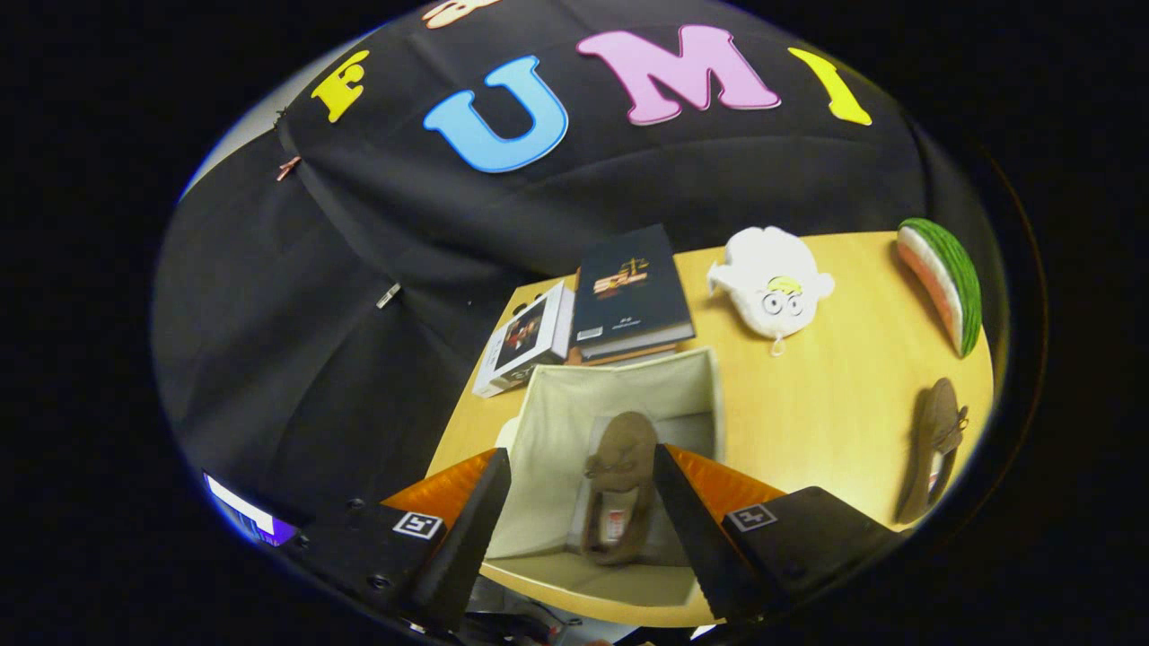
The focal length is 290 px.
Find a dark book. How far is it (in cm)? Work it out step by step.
Position in the image: (629, 286)
Edges: (574, 311), (680, 280)
Size in pixels = sqrt((680 - 574)^2 + (311 - 280)^2) = 110 px
Actual size: about 16.4 cm
Depth = focal length * actual size / size in pixels = 290 * 16.4 / 110 = 43.2 cm
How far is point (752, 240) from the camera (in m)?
0.368
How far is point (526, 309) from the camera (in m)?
0.601
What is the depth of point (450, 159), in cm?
52.1
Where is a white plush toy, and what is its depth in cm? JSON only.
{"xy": [772, 283], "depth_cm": 32.8}
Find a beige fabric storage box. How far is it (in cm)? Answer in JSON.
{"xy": [574, 423], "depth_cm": 34.2}
